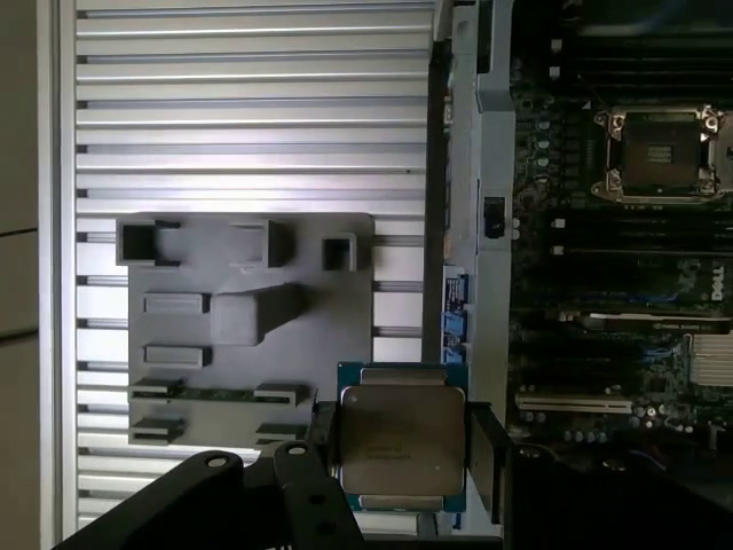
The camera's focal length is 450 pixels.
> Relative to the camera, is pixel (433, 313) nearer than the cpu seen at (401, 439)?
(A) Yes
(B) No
(B)
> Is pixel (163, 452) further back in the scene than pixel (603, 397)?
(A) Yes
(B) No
(A)
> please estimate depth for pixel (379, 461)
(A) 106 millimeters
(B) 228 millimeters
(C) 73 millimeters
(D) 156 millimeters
(D)
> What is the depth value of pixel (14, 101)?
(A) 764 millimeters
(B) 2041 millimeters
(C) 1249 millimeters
(C)
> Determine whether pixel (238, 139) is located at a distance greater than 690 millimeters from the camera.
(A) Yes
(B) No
(B)
